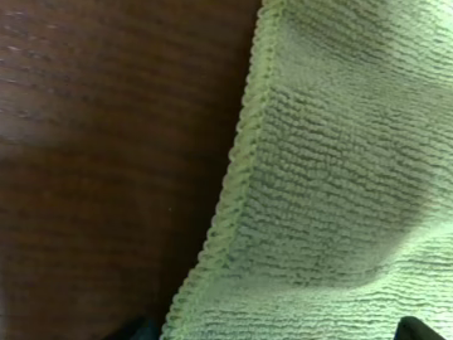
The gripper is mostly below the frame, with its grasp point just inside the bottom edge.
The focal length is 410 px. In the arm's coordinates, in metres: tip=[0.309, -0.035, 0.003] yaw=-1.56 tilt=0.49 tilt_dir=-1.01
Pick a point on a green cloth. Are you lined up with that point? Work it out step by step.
Green cloth: at (447, 195)
Spot straight below the gripper: (244, 307)
Error right in the image ≈ 0.064 m
Error up in the image ≈ 0.026 m
Image right, in the arm's axes = (cos(yaw), sin(yaw)) = (cos(-1.56), sin(-1.56)) = (0.011, -1.000)
Image up, in the arm's axes = (-sin(yaw), cos(yaw)) = (1.000, 0.011)
Move = error right × image right + error up × image up = 0.064 × (0.011, -1.000) + 0.026 × (1.000, 0.011) = (0.027, -0.064) m
New position = tip + move = (0.309, -0.035) + (0.027, -0.064) = (0.336, -0.099) m
Length of the move = √(0.027² + (-0.064)²) = 0.069 m
Lined up (within 0.02 m)? 0.069 ≥ 0.02, so no
